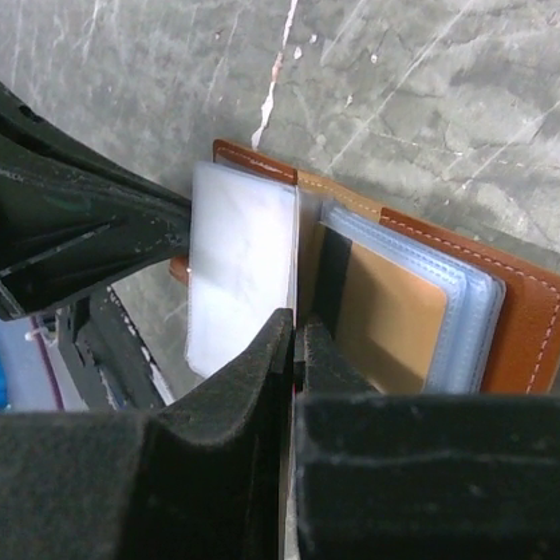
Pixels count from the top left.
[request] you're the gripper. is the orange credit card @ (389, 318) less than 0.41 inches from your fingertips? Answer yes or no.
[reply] No
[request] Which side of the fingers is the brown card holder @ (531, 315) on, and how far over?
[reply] 1.9 inches right
